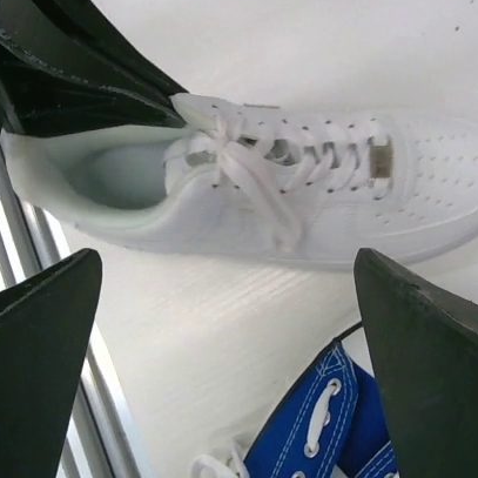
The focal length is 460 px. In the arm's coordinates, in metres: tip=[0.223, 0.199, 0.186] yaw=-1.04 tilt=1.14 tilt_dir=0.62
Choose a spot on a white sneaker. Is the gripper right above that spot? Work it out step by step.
White sneaker: pixel (257, 181)
Going straight down, the gripper lands at: (279, 294)
Gap right in the picture ≈ -0.001 m
Gap up in the picture ≈ 0.050 m
Picture right, in the arm's axes = (cos(yaw), sin(yaw)) = (cos(-1.04), sin(-1.04)) = (0.506, -0.862)
Picture up, in the arm's axes = (-sin(yaw), cos(yaw)) = (0.862, 0.506)
Move = gap right * picture right + gap up * picture up = -0.001 * (0.506, -0.862) + 0.050 * (0.862, 0.506) = (0.043, 0.026) m
Goal = tip + move = (0.223, 0.199) + (0.043, 0.026) = (0.266, 0.225) m
Distance to move = sqrt(0.043^2 + 0.026^2) = 0.050 m
Lined up (within 0.02 m)? 0.050 >= 0.02, so no
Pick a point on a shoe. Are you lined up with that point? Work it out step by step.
Shoe: pixel (325, 431)
Going straight down, the gripper lands at: (279, 294)
Gap right in the picture ≈ 0.028 m
Gap up in the picture ≈ -0.075 m
Picture right, in the arm's axes = (cos(yaw), sin(yaw)) = (cos(-1.04), sin(-1.04)) = (0.506, -0.862)
Picture up, in the arm's axes = (-sin(yaw), cos(yaw)) = (0.862, 0.506)
Move = gap right * picture right + gap up * picture up = 0.028 * (0.506, -0.862) + (-0.075) * (0.862, 0.506) = (-0.050, -0.062) m
Goal = tip + move = (0.223, 0.199) + (-0.050, -0.062) = (0.173, 0.137) m
Distance to move = sqrt((-0.050)^2 + (-0.062)^2) = 0.080 m
Lined up (within 0.02 m)? 0.080 >= 0.02, so no
